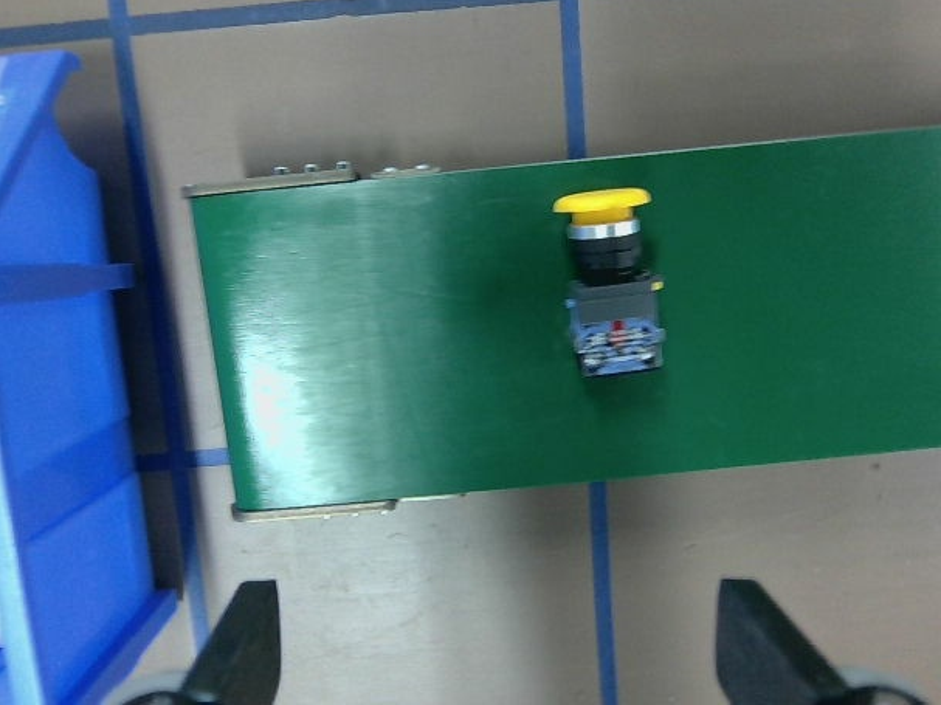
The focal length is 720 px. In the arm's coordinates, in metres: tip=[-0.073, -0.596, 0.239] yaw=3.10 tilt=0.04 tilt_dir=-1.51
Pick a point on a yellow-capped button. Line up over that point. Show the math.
Yellow-capped button: at (608, 205)
Going straight down, the gripper lands at: (479, 426)
Offset right in the picture ≈ 0.058 m
Offset up in the picture ≈ 0.100 m
Picture right, in the arm's axes = (cos(yaw), sin(yaw)) = (cos(3.10), sin(3.10)) = (-0.999, 0.042)
Picture up, in the arm's axes = (-sin(yaw), cos(yaw)) = (-0.042, -0.999)
Move = offset right × picture right + offset up × picture up = 0.058 × (-0.999, 0.042) + 0.100 × (-0.042, -0.999) = (-0.062, -0.097) m
New position = tip + move = (-0.073, -0.596) + (-0.062, -0.097) = (-0.135, -0.693) m
Length of the move = √((-0.062)² + (-0.097)²) = 0.115 m
Lined up to begin with (within 0.02 m)? 0.115 ≥ 0.02, so no
